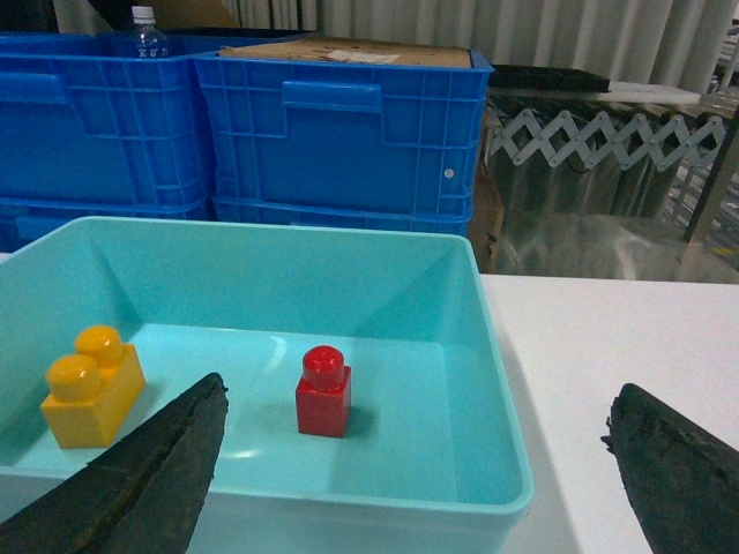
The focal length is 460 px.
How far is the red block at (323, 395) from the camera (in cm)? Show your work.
Real size ≈ 6.1 cm
Opposite edges: (323, 345), (323, 435)
Size in the image = 435 - 345 = 90 px
Depth = focal length * real size / size in the image = 460 * 6.1 / 90 = 31.2 cm
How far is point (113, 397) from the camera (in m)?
0.295
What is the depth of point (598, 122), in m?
1.218
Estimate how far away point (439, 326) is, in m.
0.392
